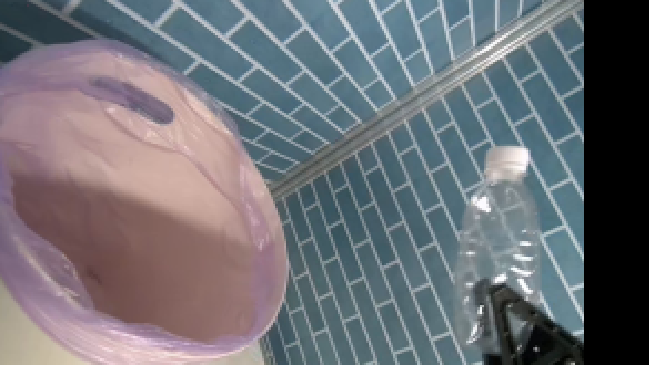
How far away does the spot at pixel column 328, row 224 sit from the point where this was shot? Somewhere near 76.2 centimetres.
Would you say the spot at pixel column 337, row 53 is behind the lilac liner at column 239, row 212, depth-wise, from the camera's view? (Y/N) Y
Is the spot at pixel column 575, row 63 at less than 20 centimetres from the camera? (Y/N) N
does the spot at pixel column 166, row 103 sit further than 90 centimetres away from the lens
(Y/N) N
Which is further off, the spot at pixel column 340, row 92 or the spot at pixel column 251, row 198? The spot at pixel column 340, row 92, it's more distant.
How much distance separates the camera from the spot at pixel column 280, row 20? 45.5 centimetres.
